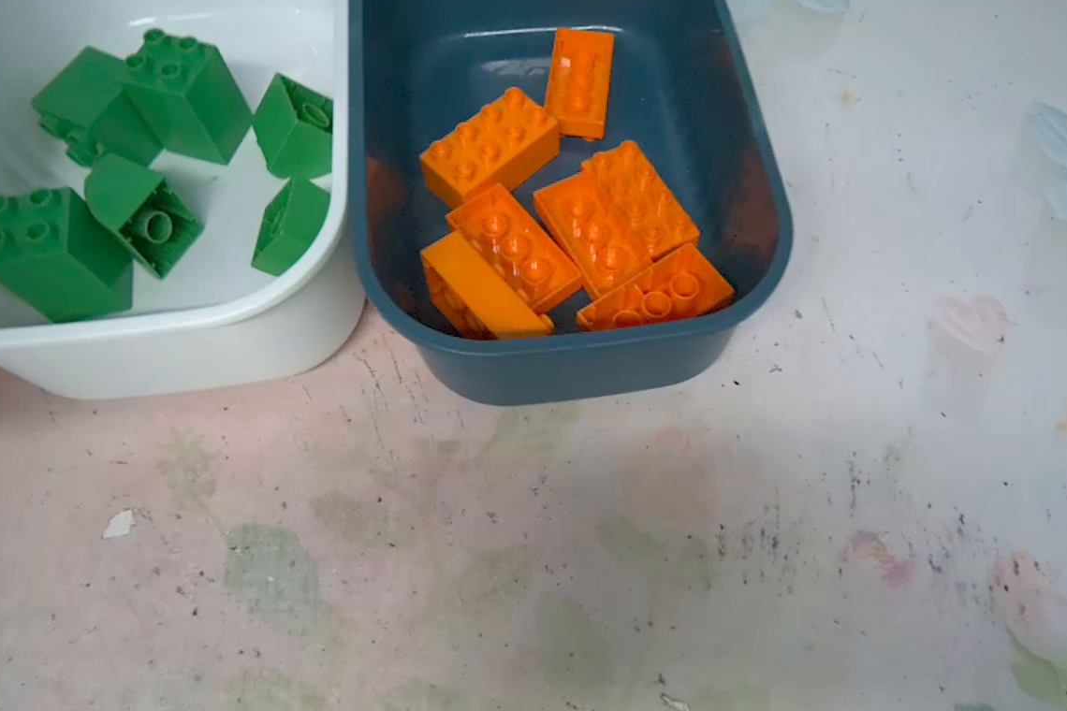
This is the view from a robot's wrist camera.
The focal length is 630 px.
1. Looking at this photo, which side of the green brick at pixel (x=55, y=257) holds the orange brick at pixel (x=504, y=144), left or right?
right
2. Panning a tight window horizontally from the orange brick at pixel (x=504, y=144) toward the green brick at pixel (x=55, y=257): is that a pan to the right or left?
left
